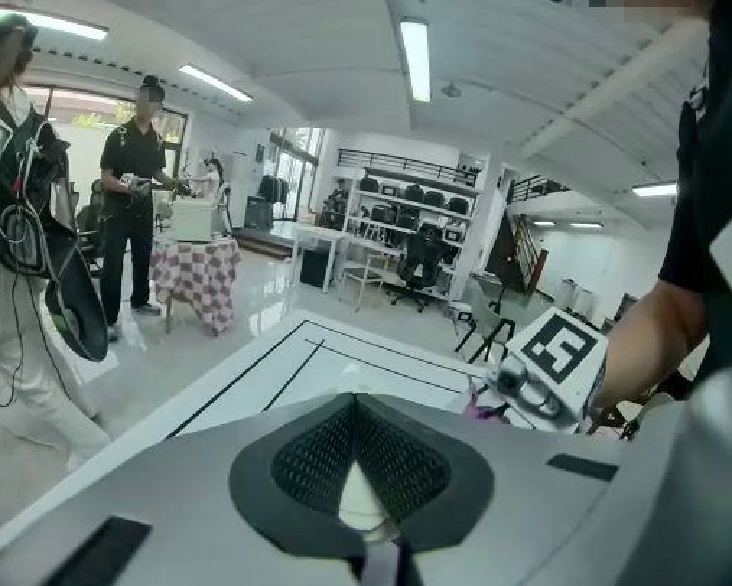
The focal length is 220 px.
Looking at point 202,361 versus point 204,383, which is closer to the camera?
point 204,383

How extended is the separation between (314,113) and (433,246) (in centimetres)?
367.4

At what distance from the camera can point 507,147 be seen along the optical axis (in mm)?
3218

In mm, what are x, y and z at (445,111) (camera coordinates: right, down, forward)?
(1318, -2914, 2840)

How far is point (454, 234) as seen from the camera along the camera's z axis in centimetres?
356.6

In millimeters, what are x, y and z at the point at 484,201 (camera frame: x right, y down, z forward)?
(2148, -1645, 3544)

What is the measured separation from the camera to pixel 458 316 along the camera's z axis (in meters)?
3.458

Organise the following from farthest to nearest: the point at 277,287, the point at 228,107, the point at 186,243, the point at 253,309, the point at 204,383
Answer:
the point at 228,107
the point at 277,287
the point at 253,309
the point at 186,243
the point at 204,383

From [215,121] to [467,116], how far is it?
4.968 metres

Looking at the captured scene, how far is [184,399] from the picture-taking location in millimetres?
264

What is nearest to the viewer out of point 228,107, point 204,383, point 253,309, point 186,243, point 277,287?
point 204,383

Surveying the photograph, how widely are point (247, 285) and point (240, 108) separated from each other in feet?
13.924

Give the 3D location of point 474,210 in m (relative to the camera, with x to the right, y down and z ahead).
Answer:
(2.002, -1.520, 3.687)

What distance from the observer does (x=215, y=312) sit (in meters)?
1.448

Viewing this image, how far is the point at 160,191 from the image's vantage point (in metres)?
3.146

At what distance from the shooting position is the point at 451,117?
296.8 cm

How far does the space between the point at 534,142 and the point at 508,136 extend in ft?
1.575

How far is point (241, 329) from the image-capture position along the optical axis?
1.755 m

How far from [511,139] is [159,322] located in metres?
5.487

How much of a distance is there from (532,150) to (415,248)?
9.058 ft

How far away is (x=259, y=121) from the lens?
3.790m

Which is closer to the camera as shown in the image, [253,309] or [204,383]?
[204,383]
